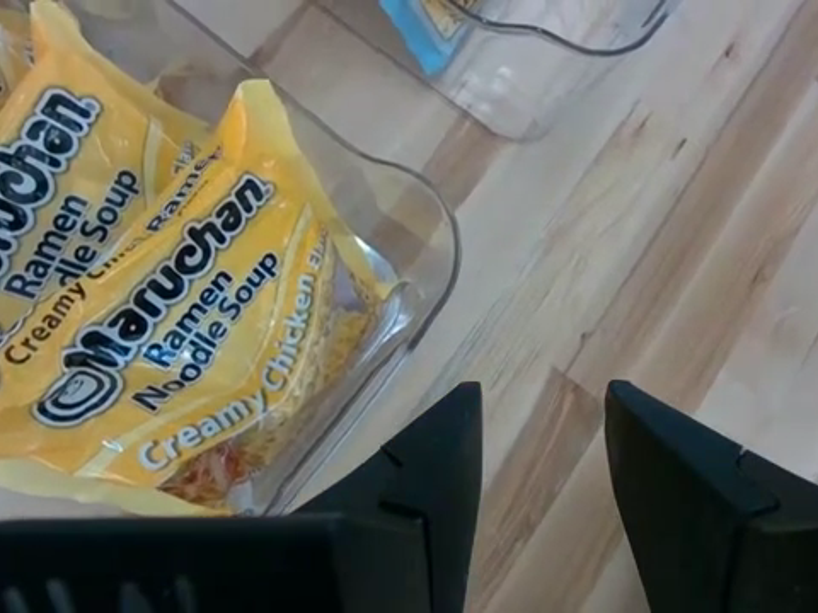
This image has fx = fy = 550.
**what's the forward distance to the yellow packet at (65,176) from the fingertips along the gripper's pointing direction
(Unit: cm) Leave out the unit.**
9.2

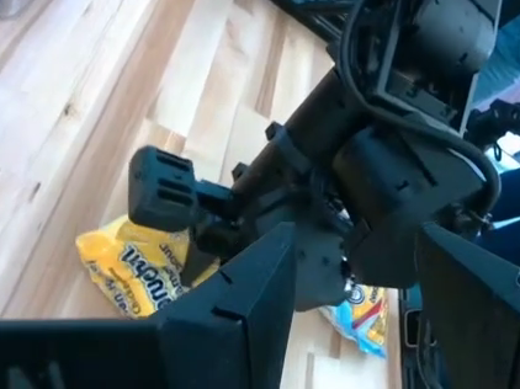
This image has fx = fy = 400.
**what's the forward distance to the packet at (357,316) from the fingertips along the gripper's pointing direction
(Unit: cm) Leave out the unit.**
23.1

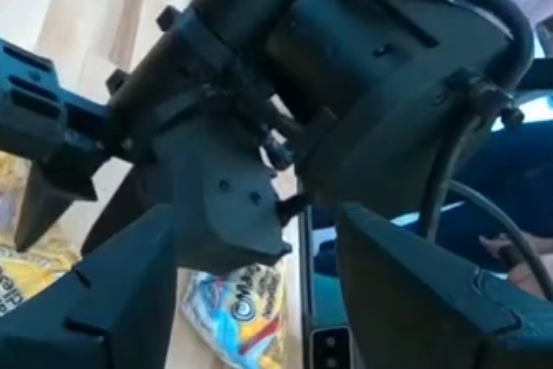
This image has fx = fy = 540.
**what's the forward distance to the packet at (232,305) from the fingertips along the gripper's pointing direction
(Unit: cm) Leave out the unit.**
24.6

